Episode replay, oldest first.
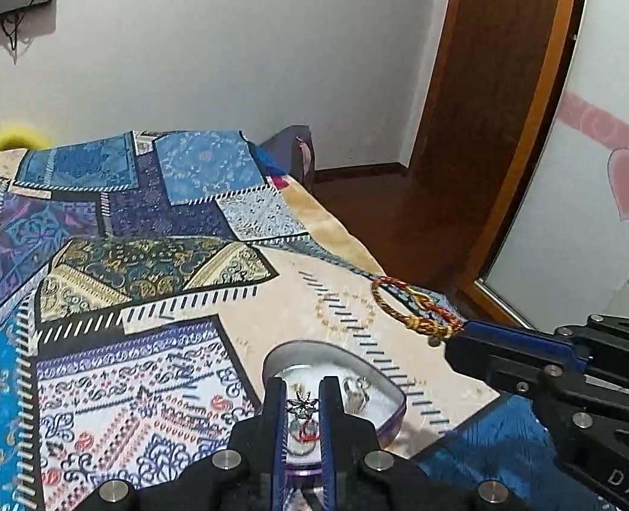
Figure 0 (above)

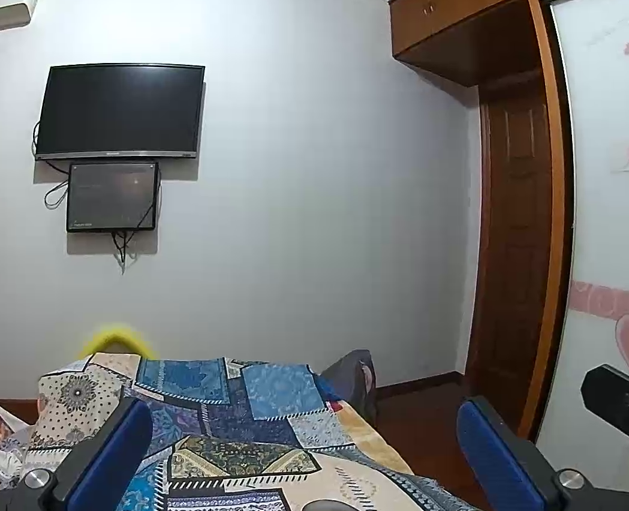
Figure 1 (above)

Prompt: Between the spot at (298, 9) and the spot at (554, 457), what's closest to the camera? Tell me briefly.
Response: I'd say the spot at (554, 457).

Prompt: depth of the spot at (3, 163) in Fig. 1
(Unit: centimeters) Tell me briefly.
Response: The depth is 116.5 cm.

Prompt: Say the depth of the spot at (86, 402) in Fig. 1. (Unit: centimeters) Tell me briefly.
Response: The spot at (86, 402) in Fig. 1 sits about 63.0 cm away.

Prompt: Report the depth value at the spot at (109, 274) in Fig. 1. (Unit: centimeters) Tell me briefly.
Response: It's roughly 142.2 cm from the lens.

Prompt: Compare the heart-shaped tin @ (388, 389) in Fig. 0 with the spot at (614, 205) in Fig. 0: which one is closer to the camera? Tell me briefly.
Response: Going with the heart-shaped tin @ (388, 389) in Fig. 0.

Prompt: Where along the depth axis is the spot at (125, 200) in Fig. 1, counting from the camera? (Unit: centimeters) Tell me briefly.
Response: 136.5 cm from the camera.

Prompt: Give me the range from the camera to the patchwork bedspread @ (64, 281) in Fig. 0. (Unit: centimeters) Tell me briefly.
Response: About 29.2 cm from the camera.

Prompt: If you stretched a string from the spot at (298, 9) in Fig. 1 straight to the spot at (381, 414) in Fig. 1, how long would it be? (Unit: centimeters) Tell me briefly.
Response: 228.7 cm or so.

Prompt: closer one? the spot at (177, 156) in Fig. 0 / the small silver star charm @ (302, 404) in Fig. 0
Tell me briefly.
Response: The small silver star charm @ (302, 404) in Fig. 0, it seems.

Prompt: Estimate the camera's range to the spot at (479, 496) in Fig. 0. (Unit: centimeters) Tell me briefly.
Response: It's about 6.1 cm away.

